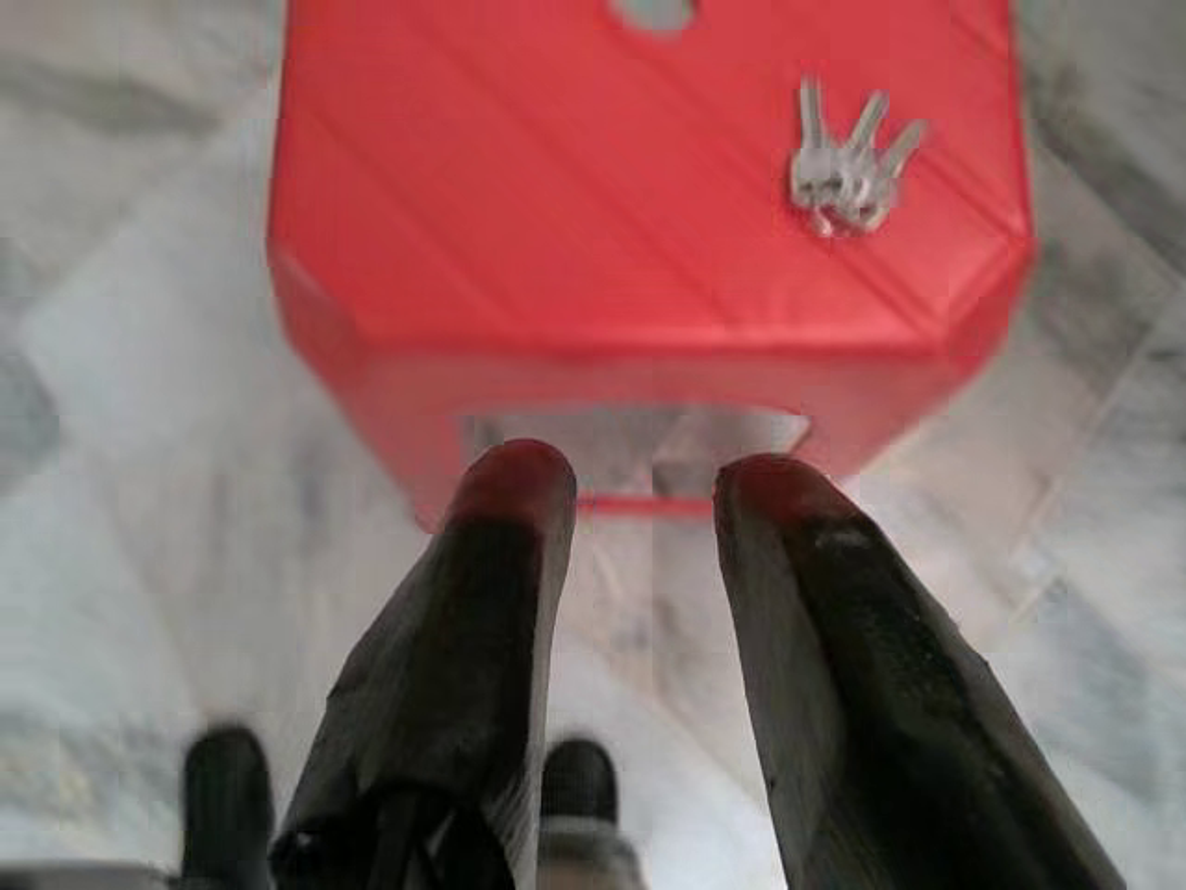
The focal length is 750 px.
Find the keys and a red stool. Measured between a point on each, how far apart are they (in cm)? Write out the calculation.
Keys: pixel (849, 164), depth ≈ 25.6 cm
Red stool: pixel (556, 206), depth ≈ 25.6 cm
Offset across the image ≈ 10.2 cm
Depth offset = 25.6 - 25.6 = 0.0 cm
Total distance = √(offset across the image² + depth offset²) = √(10.2² + 0.0²) = 10.2 cm
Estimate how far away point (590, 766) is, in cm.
62.2
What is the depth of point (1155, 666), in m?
0.66
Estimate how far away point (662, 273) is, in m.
0.25
